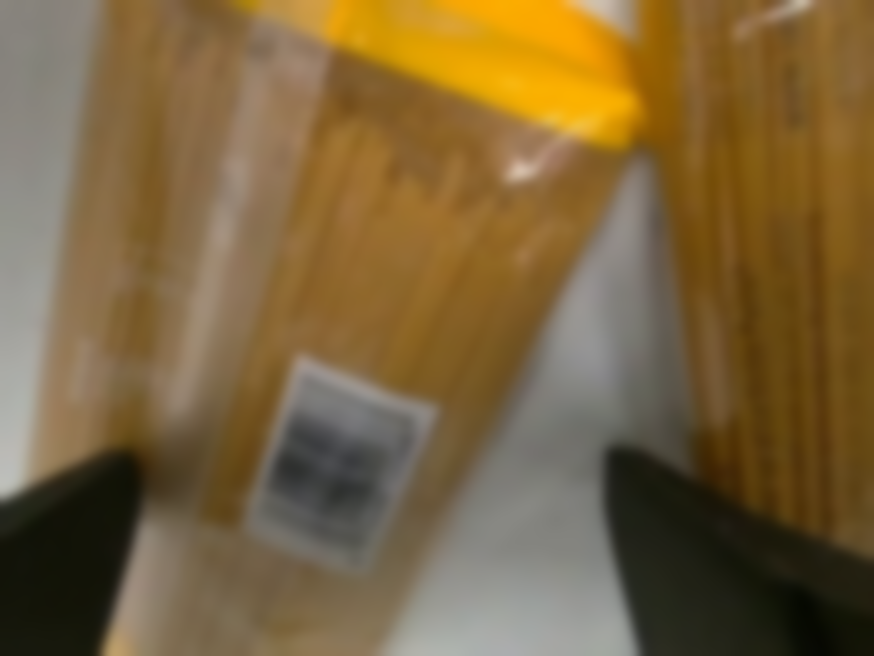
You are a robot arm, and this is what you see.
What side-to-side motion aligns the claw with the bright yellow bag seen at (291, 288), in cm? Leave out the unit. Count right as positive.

-1.0

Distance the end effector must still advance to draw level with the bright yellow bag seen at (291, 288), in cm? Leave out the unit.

0.5

